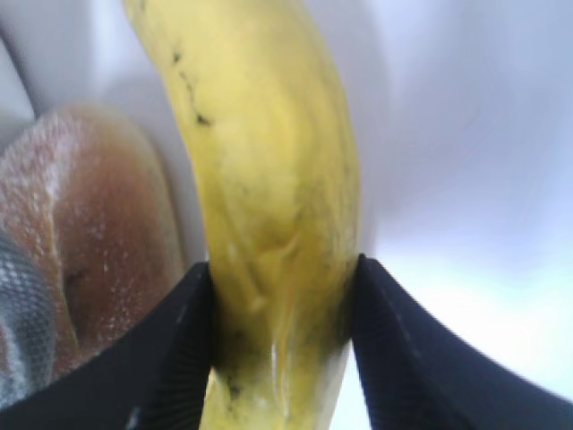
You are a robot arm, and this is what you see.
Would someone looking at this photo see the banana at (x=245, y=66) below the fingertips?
no
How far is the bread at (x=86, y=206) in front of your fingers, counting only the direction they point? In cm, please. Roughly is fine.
2 cm
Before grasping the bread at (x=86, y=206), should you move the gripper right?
no
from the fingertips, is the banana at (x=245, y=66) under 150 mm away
yes
